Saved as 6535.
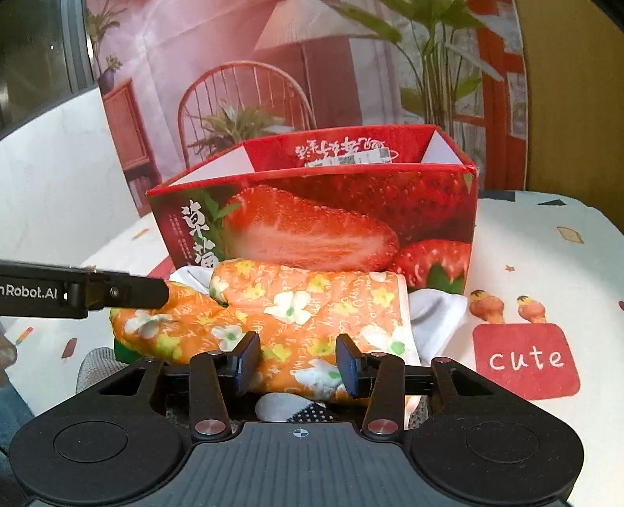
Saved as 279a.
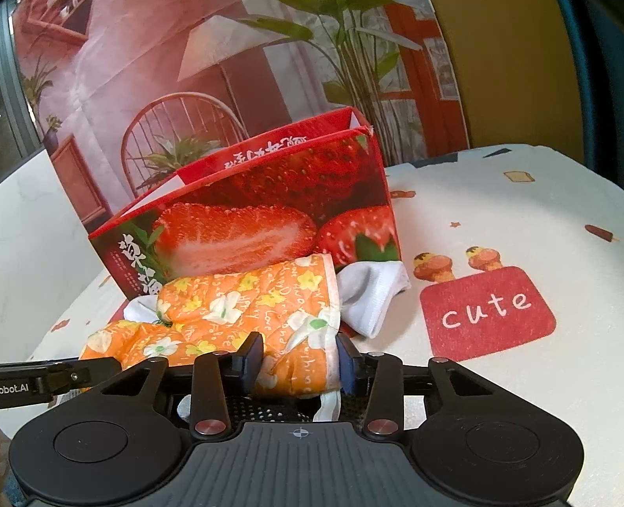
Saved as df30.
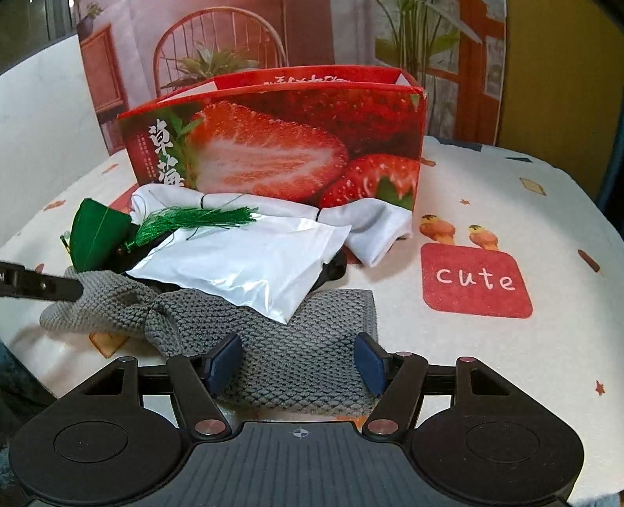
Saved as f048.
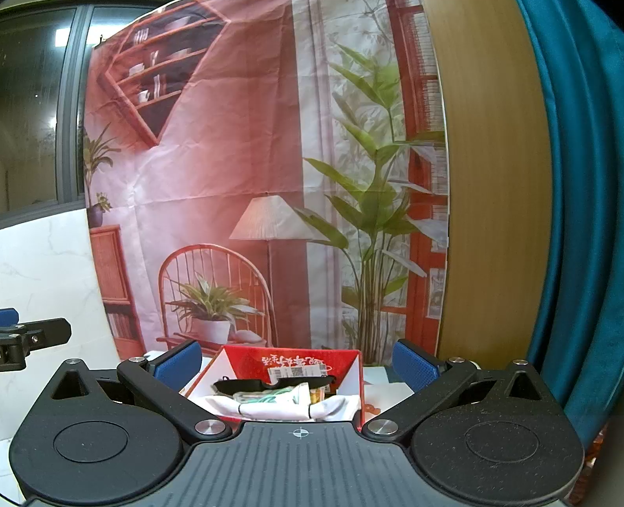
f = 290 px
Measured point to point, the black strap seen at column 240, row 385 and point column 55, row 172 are 55 inches apart.
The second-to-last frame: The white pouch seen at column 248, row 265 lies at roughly 8 inches from the camera.
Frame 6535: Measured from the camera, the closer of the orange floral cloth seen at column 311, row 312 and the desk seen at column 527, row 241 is the orange floral cloth.
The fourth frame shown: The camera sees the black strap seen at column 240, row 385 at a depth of 19 inches.
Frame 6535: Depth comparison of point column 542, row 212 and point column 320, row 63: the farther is point column 320, row 63.
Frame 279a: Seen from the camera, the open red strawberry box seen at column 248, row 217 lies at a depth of 9 inches.
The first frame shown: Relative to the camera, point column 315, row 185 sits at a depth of 9 inches.
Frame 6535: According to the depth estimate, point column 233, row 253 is 11 inches from the camera.
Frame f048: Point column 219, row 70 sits 28 inches from the camera.
